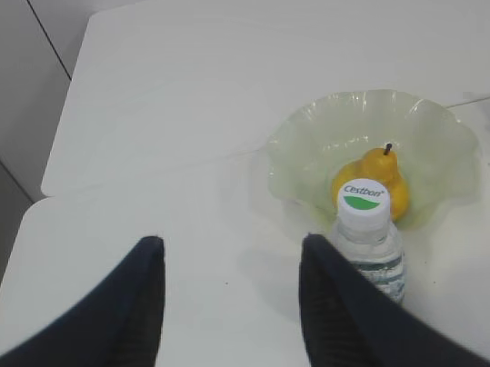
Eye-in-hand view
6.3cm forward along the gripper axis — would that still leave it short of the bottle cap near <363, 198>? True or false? true
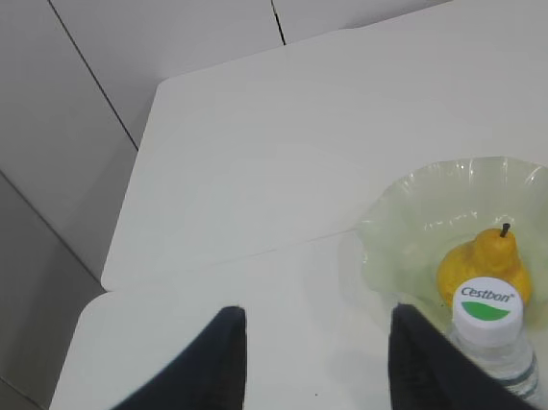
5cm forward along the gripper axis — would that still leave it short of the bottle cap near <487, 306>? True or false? true
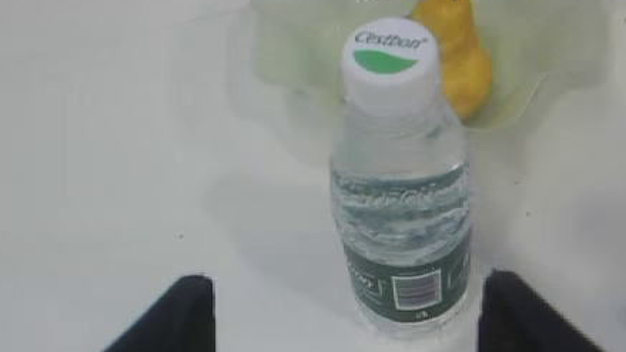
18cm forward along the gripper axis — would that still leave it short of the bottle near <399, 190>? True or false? false
